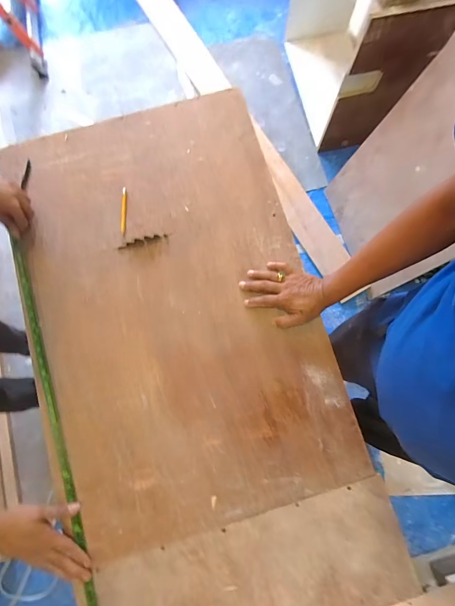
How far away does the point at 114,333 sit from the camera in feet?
2.018

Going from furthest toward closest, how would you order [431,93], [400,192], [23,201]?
[400,192], [431,93], [23,201]

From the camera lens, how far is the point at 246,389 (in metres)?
0.598

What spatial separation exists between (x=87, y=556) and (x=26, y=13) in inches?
106.82

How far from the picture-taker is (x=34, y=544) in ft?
1.620

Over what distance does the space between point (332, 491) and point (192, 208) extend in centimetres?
66.2

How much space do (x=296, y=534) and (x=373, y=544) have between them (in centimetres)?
14.8

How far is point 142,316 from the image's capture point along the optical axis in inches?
24.70

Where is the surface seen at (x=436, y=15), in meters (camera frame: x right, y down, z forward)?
(0.691, -0.942, 1.073)

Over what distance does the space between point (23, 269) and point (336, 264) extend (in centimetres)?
125.7

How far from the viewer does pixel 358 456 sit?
556 mm

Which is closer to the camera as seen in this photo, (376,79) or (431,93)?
(431,93)

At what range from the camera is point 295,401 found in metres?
0.590

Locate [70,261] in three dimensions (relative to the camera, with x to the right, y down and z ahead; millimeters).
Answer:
(-344, -85, 665)

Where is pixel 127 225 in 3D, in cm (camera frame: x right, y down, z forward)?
(-22.5, -17.0, 68.9)

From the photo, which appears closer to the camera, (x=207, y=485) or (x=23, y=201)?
(x=207, y=485)

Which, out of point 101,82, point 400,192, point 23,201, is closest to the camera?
point 23,201

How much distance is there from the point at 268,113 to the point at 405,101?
2.503ft

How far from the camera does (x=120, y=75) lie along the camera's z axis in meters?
1.785

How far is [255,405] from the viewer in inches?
23.16

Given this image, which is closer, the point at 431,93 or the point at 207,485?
the point at 207,485

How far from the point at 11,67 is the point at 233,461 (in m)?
2.382

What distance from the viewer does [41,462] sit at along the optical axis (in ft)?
3.889
